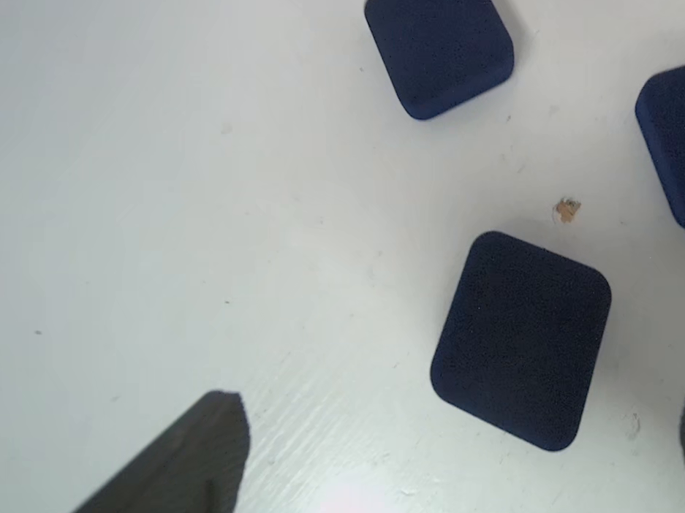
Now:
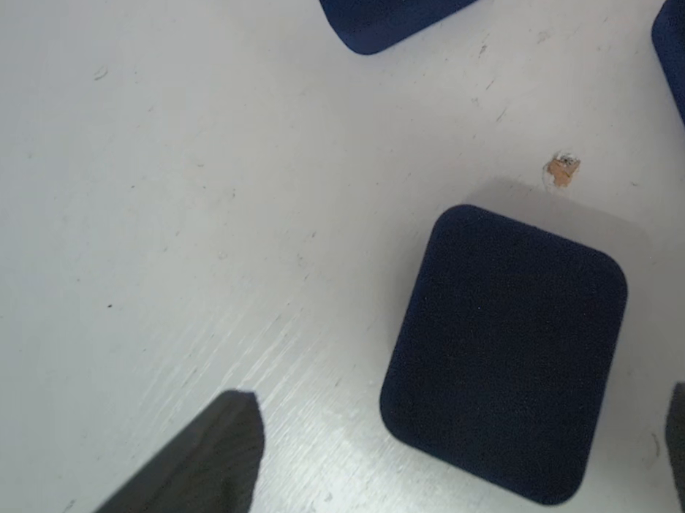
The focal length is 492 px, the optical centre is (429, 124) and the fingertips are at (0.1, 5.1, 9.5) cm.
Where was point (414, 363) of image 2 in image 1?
[455, 348]
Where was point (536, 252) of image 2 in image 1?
[545, 267]
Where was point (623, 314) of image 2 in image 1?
[608, 314]
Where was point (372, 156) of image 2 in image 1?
[425, 195]
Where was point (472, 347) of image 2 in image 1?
[497, 336]
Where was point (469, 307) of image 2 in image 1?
[496, 306]
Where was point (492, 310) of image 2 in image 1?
[512, 309]
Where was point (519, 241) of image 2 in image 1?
[533, 259]
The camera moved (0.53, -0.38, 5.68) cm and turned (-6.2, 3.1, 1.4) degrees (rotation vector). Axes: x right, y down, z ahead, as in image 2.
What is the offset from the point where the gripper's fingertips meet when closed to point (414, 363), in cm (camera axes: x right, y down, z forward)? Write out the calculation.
Same point in image 1: (455, 348)
Lens distortion: small
Without the rotation = (455, 348) rotated by (6.2, -3.1, -1.4) degrees = (432, 286)
Disparity in y = 286 − 363 = -77 px
Pixels from centre = 286 − 124 = 162 px
Depth = (focal length × move down − pixels from centre × move ahead) / disparity = (492 × (-0.38) − 162 × 5.68) / (-77) = (-186.96 − 920.16) / (-77) = -1107.12 / (-77) = 14.4 cm
Right of the camera ≈ -0.5 cm
Down from the camera ≈ 6.5 cm
From the fingertips = (right, down, depth) − fingertips = (-0.5, 6.5, 14.4) − (0.1, 5.1, 9.5) = (-0.6, 1.4, 4.9) cm
Between the fingers? no
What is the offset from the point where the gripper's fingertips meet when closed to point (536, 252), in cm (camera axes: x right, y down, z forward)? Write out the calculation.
Same point in image 1: (545, 267)
Lens distortion: small, but non-square pixels can throw off triangulation
Depth ≈ 13.7 cm
Right of the camera ≈ 2.9 cm
Down from the camera ≈ 3.3 cm
From the fingertips = (right, down, depth) − fingertips = (2.9, 3.3, 13.7) − (0.1, 5.1, 9.5) = (2.8, -1.8, 4.2) cm
Between the fingers? no
